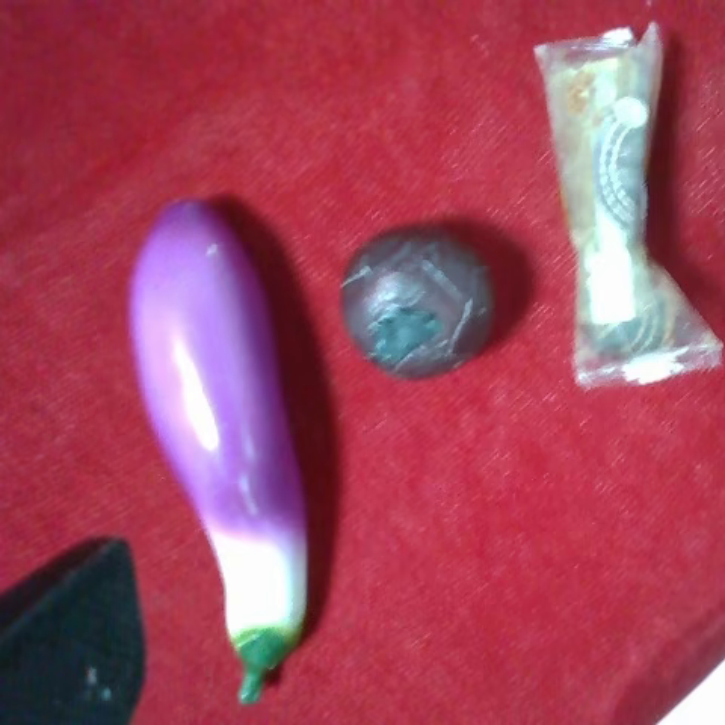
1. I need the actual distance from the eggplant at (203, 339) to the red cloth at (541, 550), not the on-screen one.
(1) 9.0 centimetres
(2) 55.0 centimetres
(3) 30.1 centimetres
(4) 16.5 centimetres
(4) 16.5 centimetres
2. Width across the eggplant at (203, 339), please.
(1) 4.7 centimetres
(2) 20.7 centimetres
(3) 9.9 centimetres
(1) 4.7 centimetres
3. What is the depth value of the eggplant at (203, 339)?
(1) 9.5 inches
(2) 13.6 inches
(2) 13.6 inches
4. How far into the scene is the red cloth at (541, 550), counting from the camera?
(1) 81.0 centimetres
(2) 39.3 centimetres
(2) 39.3 centimetres
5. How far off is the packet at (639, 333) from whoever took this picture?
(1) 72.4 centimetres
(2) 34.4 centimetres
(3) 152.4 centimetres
(2) 34.4 centimetres
